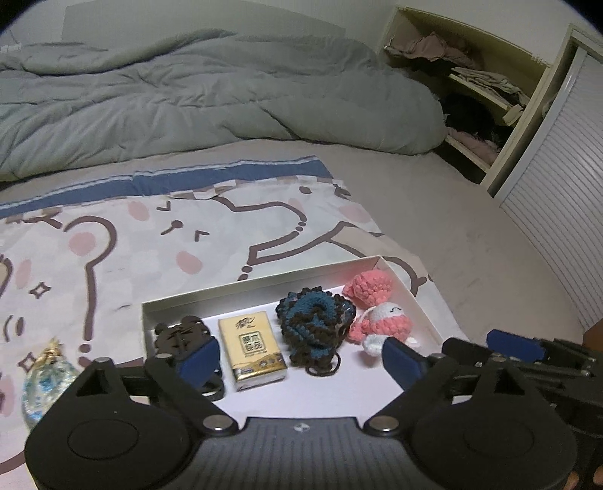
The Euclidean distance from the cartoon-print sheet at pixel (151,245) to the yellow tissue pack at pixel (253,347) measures 21.3 centimetres.
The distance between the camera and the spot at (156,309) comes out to 25.9 centimetres.
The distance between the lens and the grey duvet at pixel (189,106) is 52.9 centimetres.
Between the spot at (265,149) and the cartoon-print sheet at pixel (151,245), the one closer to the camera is the cartoon-print sheet at pixel (151,245).
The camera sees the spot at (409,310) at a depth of 35.9 centimetres.
